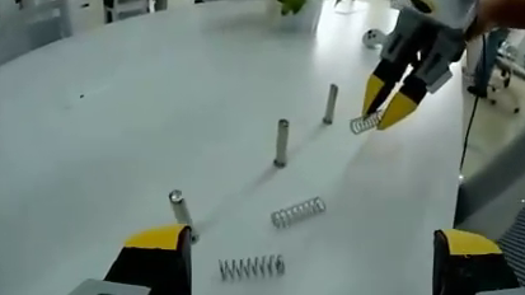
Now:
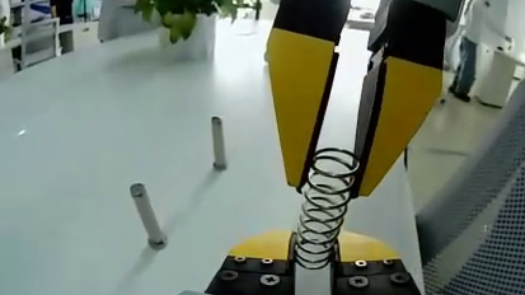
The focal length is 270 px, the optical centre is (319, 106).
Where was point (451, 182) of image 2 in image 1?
[489, 164]
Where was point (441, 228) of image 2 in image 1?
[476, 197]
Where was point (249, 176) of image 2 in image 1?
[349, 131]
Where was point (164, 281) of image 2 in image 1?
[283, 189]
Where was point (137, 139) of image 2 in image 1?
[259, 91]
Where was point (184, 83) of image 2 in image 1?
[294, 52]
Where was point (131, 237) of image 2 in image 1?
[259, 158]
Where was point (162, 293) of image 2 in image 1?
[280, 196]
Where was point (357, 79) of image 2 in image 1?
hidden
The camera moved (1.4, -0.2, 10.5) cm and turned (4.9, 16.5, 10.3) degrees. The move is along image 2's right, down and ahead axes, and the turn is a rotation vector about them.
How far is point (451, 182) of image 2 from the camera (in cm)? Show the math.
Same point in image 1: (489, 164)
Lens distortion: too large to triangulate
Depth by eye ≈ 21.1 cm
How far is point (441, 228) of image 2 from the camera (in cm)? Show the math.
Same point in image 1: (476, 197)
Lens distortion: too large to triangulate
Depth by eye ≈ 20.4 cm
